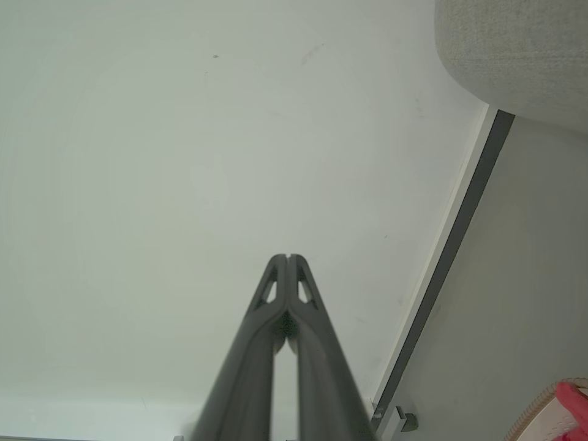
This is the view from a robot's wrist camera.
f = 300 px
> Distance, point x=97, y=379 to the clothing located at x=586, y=410? Round it. Answer in a sentence.
The 3D distance between point x=97, y=379 and the clothing located at x=586, y=410 comes to 110 cm.
> Which would the camera see as farther away: the clothing located at x=586, y=410 or the seat located at x=568, y=60? Answer in a sentence.
As for the clothing located at x=586, y=410 and the seat located at x=568, y=60, the farther away is the clothing.
> Tell me how far into the scene point x=571, y=241 sits, measured from the camera. Round it. Answer in a sentence.
From the viewpoint of this photo, point x=571, y=241 is 48 cm away.
> Between the seat located at x=568, y=60 and point x=478, y=167, how far is it? Round it. Answer in a sentence.
As the crow flies, point x=478, y=167 to the seat located at x=568, y=60 is 50 cm.
> Is point x=527, y=98 at less than 49 cm from the camera?
yes
> Estimate depth: point x=478, y=167. Round it. Answer in a sentence.
The distance between the camera and point x=478, y=167 comes out to 64 cm.
> Camera distance of point x=97, y=379? Round it. Answer in a sentence.
In this image, the depth of point x=97, y=379 is roughly 86 cm.
